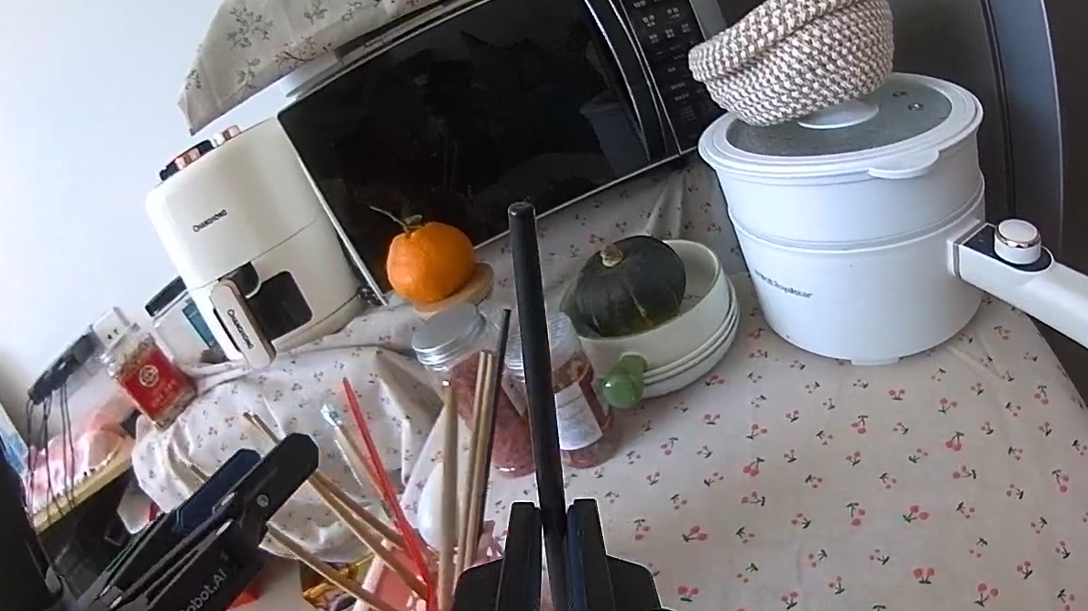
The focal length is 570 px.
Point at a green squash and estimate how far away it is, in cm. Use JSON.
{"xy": [631, 286], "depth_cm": 45.4}
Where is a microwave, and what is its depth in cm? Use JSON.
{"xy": [544, 87], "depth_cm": 52.3}
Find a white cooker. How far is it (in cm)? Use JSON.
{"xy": [871, 248], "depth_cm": 32.9}
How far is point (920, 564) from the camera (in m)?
0.270
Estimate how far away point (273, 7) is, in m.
0.405
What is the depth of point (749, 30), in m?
0.312
